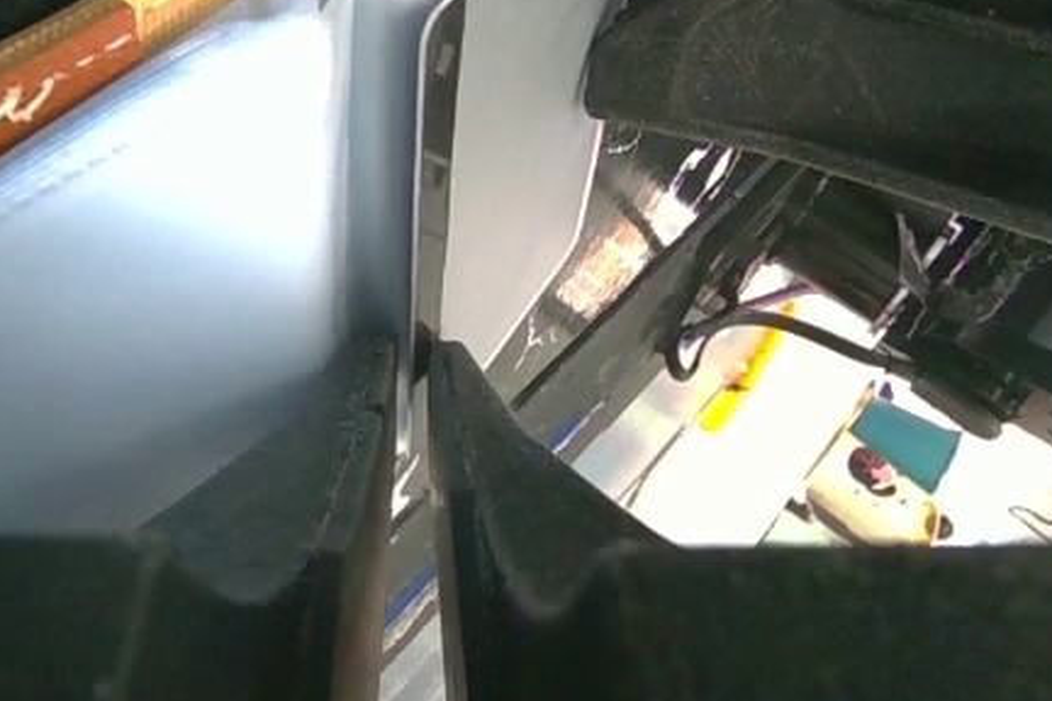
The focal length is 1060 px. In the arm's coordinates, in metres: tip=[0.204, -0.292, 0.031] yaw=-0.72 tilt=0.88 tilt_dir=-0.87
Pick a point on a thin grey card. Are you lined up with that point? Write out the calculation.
Thin grey card: at (536, 120)
Where the gripper would land if lowered vertically: (344, 303)
Offset right in the image ≈ 0.043 m
Offset up in the image ≈ 0.003 m
Image right, in the arm's axes = (cos(yaw), sin(yaw)) = (cos(-0.72), sin(-0.72)) = (0.752, -0.659)
Image up, in the arm's axes = (-sin(yaw), cos(yaw)) = (0.659, 0.752)
Move = offset right × image right + offset up × image up = 0.043 × (0.752, -0.659) + 0.003 × (0.659, 0.752) = (0.034, -0.026) m
Target = tip + move = (0.204, -0.292) + (0.034, -0.026) = (0.238, -0.318) m
Length of the move = √(0.034² + (-0.026)²) = 0.043 m
Lined up (within 0.02 m)? 0.043 ≥ 0.02, so no
